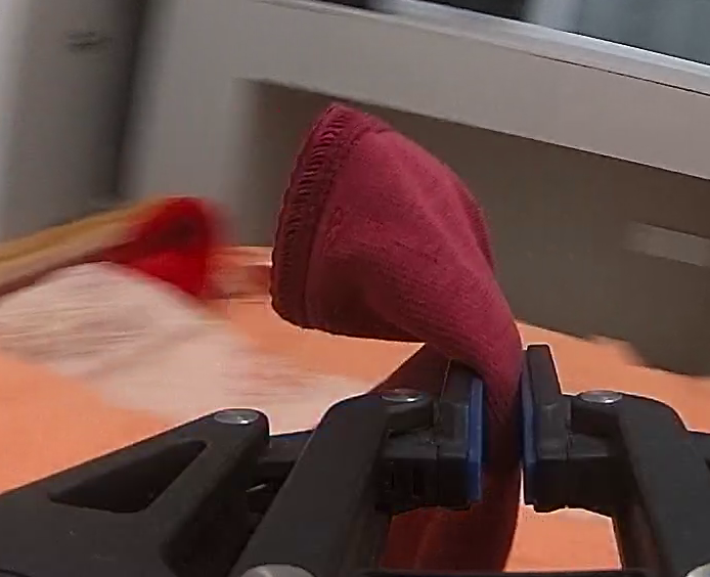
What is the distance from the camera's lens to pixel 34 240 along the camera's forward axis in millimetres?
1027

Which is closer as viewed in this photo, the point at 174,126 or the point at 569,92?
the point at 569,92

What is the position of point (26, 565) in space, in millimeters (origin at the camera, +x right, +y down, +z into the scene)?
(-34, 29, 70)

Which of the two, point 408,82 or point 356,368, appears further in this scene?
point 408,82

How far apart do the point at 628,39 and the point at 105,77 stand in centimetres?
162.5

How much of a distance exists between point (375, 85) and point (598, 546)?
133.9 centimetres

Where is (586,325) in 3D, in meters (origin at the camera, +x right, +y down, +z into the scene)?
(0.685, 0.119, 2.227)

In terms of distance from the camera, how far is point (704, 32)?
7.244 ft

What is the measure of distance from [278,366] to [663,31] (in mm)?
1930

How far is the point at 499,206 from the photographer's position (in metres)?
2.21

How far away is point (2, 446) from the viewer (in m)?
0.53

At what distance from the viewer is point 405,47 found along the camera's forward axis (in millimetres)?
1673

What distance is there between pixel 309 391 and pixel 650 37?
6.312 ft

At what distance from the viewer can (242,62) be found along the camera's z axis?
1775mm

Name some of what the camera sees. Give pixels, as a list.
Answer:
- sleeve (390, 232)

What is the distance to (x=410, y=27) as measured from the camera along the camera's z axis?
1.66 m

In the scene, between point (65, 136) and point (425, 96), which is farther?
point (65, 136)

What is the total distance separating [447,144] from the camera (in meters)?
2.20
